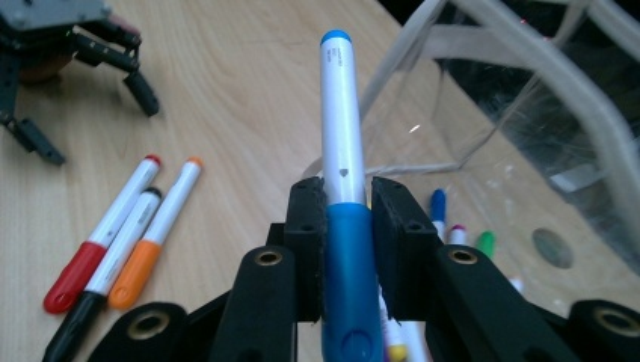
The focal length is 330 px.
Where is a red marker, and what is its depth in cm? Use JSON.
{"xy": [67, 288], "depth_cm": 20.8}
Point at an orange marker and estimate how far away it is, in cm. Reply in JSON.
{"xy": [136, 272], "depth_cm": 22.4}
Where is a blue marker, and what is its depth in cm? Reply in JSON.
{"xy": [352, 334], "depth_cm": 8.3}
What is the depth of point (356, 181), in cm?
12.2
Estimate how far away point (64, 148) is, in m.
0.281
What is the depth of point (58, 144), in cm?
28.2
